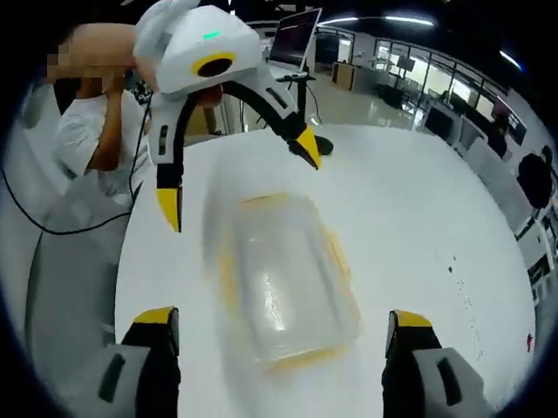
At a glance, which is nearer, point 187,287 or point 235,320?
point 235,320

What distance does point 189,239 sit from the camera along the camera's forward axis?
0.270 m

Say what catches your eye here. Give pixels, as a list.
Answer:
- clear container [279, 279]

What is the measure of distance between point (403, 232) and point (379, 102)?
4.386 metres

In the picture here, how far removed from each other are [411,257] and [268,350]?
25.4 cm

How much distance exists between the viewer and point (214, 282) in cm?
23.0

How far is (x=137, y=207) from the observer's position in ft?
1.039

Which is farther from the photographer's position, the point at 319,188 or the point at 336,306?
the point at 319,188

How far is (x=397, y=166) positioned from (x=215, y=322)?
0.494 metres

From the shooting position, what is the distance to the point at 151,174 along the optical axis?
381 millimetres

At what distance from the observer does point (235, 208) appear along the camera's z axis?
0.304 m

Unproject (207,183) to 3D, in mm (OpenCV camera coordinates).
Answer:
(-148, -77, 345)

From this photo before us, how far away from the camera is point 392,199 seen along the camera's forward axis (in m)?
0.313

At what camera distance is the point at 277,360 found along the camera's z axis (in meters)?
0.171

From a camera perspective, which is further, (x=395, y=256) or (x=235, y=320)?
(x=395, y=256)

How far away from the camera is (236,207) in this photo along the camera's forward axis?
30.5cm

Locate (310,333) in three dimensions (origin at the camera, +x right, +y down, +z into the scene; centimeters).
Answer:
(3.7, 13.6, 19.0)
